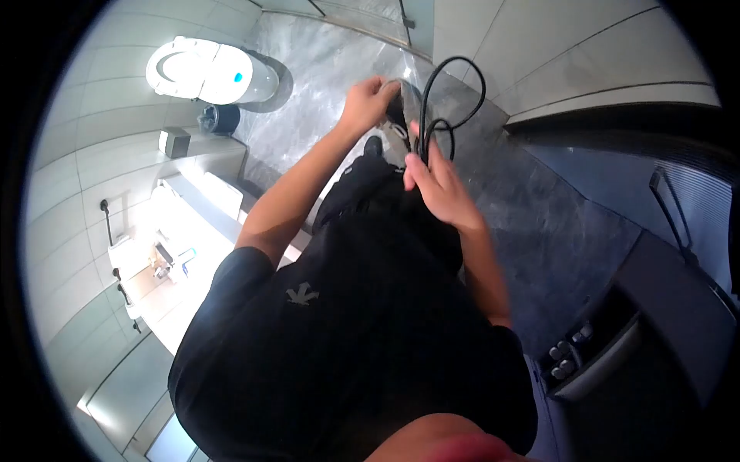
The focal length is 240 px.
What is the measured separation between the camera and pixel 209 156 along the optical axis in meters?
1.406

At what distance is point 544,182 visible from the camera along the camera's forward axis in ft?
4.029

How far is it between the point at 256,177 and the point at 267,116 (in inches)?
18.52

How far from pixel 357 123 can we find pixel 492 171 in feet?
3.975

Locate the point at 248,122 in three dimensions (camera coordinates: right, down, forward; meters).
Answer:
(-1.060, -0.899, 1.423)

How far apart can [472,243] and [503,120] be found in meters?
1.212

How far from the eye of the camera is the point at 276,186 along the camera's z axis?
314mm

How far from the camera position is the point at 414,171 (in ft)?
0.914

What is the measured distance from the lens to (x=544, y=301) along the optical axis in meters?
1.552

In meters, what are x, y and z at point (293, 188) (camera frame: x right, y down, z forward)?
(-0.135, -0.073, 0.316)

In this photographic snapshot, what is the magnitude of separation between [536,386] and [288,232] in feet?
7.187

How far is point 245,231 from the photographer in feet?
1.019

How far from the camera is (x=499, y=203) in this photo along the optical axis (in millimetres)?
1350

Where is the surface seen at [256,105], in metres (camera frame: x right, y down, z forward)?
(-0.976, -1.002, 1.356)

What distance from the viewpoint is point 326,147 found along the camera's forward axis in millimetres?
315

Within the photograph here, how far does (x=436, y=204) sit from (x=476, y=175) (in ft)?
3.799

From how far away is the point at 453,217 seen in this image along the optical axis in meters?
0.296
